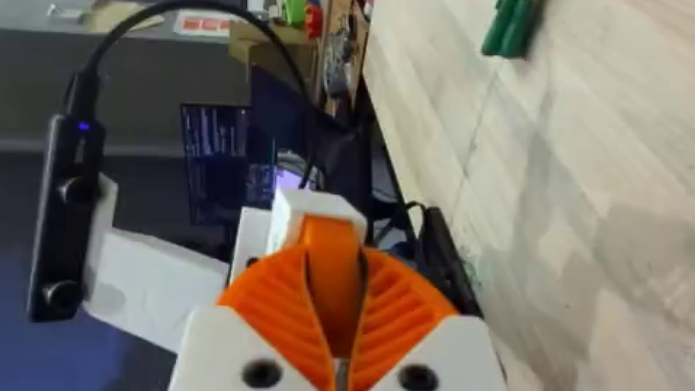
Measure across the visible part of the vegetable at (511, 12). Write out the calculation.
Real span ≈ 2.9 cm
Edge pixels: (495, 7), (536, 22)
Span in the image = √((536 − 495)² + (22 − 7)²) = 44 px
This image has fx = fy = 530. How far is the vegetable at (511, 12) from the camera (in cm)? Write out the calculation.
Depth = focal length × real span ÷ span in the image = 530 × 2.9 ÷ 44 = 34.9 cm
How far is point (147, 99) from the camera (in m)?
2.70
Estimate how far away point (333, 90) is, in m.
1.47
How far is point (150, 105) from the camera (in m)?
2.73
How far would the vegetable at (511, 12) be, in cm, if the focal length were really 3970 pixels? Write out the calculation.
Depth = focal length × real span ÷ span in the image = 3970 × 2.9 ÷ 44 = 261.7 cm
